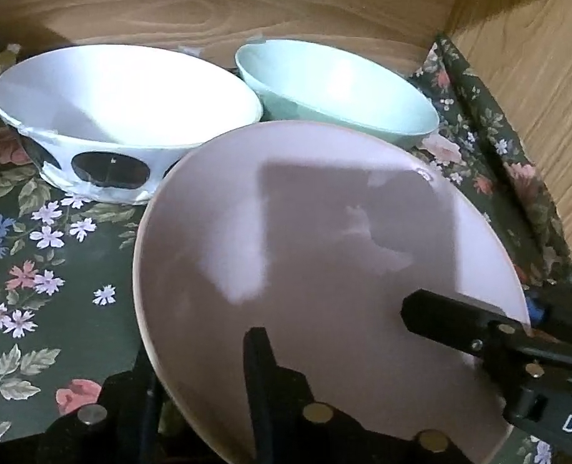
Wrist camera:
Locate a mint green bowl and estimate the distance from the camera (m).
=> column 338, row 90, 0.307 metres
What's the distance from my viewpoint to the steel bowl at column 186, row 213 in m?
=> Not found
